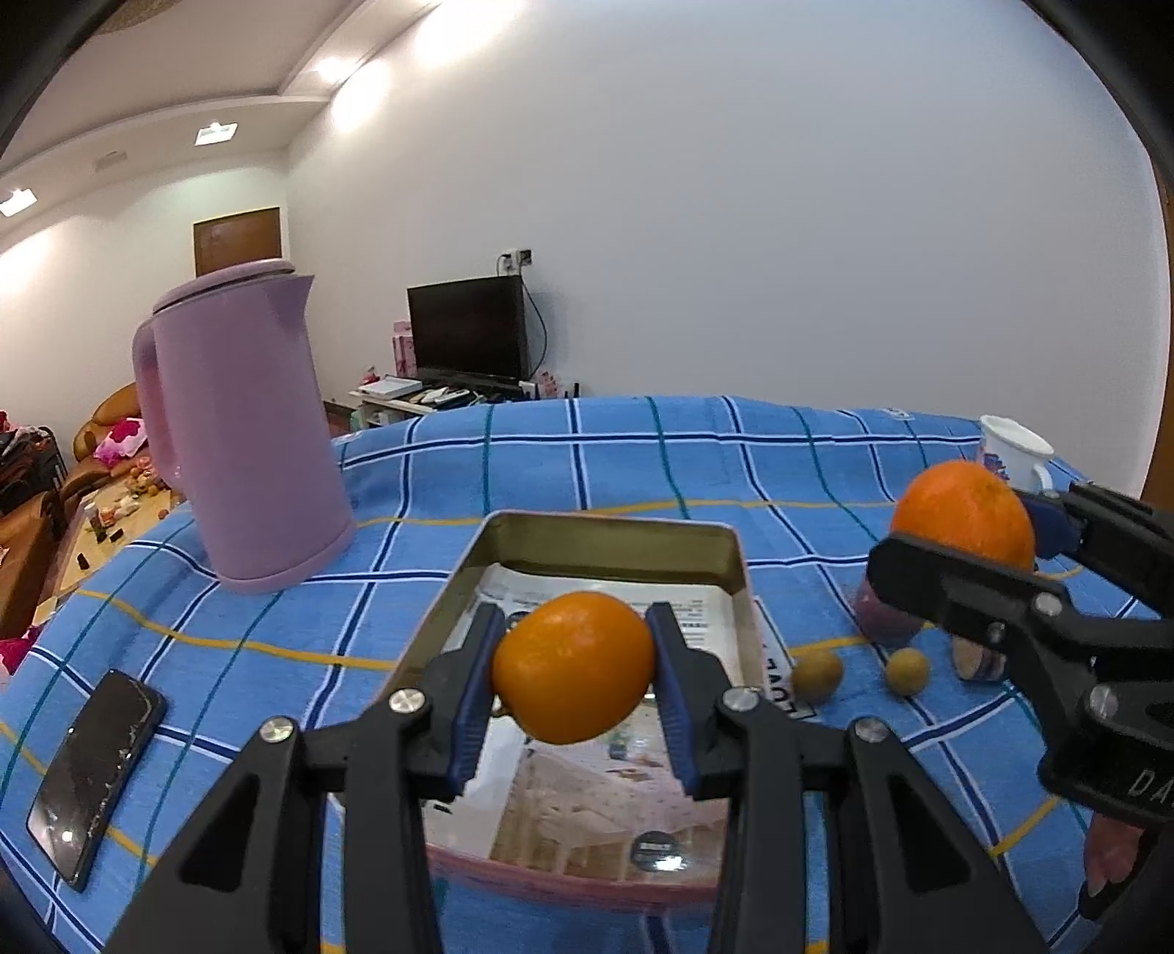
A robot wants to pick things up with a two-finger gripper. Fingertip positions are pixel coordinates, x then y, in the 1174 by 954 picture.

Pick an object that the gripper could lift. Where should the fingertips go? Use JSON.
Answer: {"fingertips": [[801, 652], [830, 715]]}

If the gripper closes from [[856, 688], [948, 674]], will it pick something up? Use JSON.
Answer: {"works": true}

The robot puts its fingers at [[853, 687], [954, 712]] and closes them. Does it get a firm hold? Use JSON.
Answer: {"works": false, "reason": "slips"}

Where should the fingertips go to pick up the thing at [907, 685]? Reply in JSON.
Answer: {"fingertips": [[861, 674], [944, 682]]}

